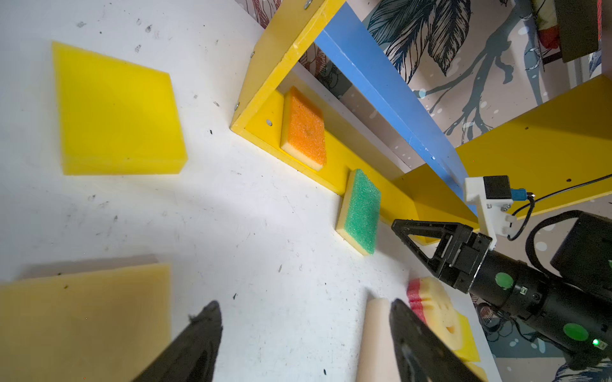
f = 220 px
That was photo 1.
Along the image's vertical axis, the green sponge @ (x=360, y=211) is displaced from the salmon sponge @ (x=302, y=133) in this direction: down.
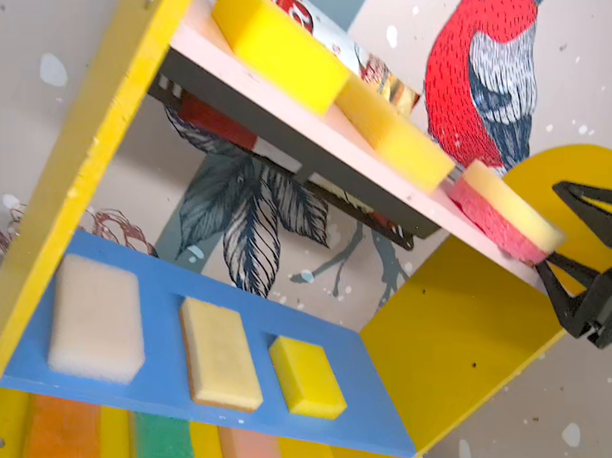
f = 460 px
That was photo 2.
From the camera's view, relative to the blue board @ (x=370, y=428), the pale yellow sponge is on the left.
